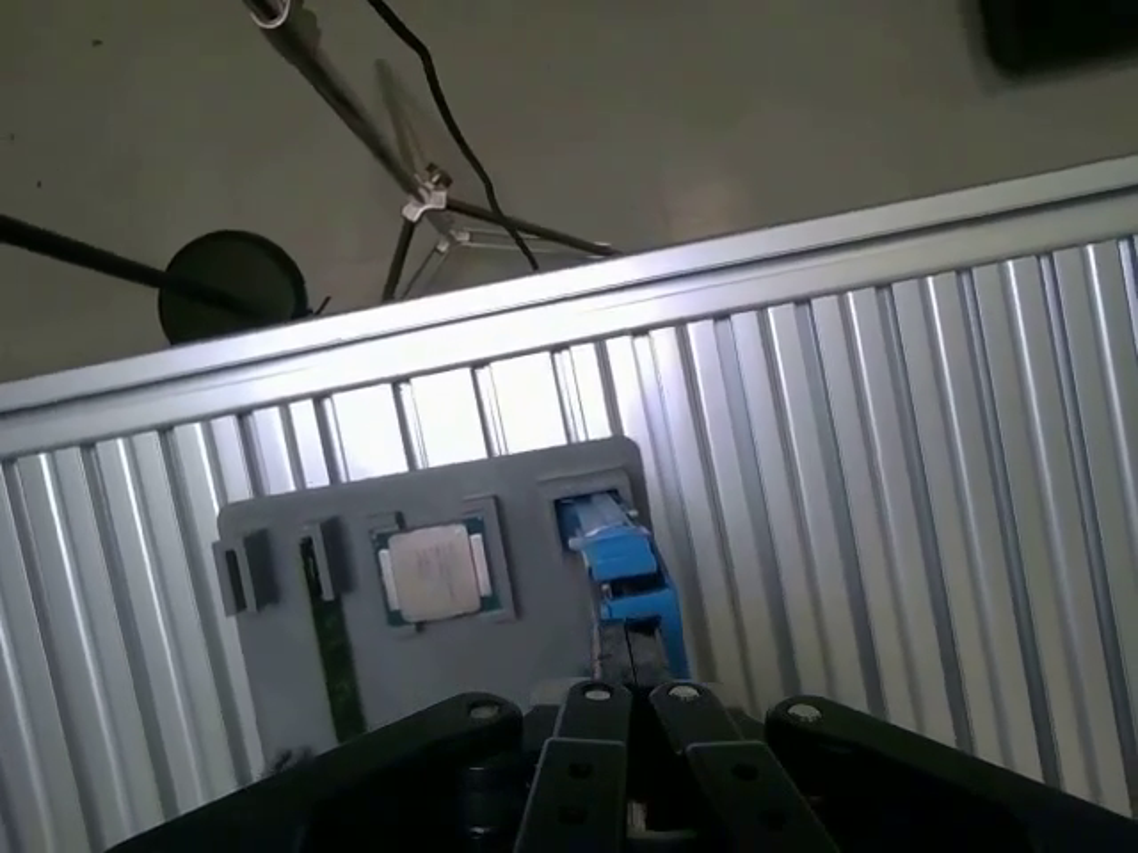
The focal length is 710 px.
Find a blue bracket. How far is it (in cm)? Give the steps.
Position in the image: (623, 558)
Opposite edges: (598, 601), (664, 570)
Size in pixels = sqrt((664 - 598)**2 + (601 - 570)**2) = 73 px
Real size ~ 2.0 cm
Distance from the camera = focal length * real size / size in pixels = 710 * 2.0 / 73 = 19.5 cm
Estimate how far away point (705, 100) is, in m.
1.133
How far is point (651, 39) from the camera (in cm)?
113.3
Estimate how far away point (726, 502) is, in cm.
34.2
